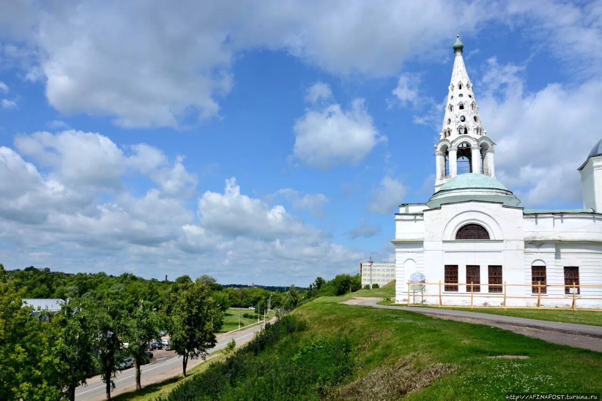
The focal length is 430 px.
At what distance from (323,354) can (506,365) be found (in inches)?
303

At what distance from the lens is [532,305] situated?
32.1 meters

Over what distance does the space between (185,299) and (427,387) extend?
1284 inches

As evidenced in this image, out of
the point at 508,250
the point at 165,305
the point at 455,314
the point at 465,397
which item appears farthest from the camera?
the point at 165,305

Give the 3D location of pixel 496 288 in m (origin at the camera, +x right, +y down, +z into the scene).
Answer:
(15.24, 6.88, 33.16)

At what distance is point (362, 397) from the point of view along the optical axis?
11789 mm

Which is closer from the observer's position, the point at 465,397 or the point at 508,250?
the point at 465,397

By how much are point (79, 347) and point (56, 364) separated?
468cm

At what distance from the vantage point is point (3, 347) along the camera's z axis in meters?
23.1

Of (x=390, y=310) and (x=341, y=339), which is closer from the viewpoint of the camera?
(x=341, y=339)

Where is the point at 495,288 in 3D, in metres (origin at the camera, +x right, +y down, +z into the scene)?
(15.18, 6.89, 33.19)

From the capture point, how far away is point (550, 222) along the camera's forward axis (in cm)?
3350

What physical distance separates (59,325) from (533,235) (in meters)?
35.5

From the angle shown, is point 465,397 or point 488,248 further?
point 488,248

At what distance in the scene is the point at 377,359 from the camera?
47.9 ft

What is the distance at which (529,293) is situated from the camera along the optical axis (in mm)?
32875

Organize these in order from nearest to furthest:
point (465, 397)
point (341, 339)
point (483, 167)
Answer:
point (465, 397), point (341, 339), point (483, 167)

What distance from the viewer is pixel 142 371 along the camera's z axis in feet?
164

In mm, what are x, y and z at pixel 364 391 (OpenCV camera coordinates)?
(1794, 5415, 12086)

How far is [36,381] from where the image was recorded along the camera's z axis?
2373 cm

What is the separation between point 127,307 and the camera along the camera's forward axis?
72.8m

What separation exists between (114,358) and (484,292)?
2913 cm

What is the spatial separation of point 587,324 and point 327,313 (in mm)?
12631
